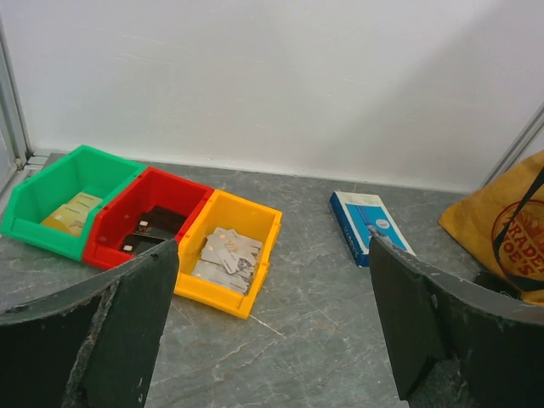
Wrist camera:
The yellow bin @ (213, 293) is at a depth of 0.44 metres.
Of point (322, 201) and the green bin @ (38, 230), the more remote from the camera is point (322, 201).
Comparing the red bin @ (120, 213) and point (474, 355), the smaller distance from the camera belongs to point (474, 355).
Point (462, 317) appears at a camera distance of 0.07 metres.
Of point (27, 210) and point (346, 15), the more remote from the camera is point (346, 15).
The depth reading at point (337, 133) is 0.79 metres.
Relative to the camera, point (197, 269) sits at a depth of 0.51 metres.
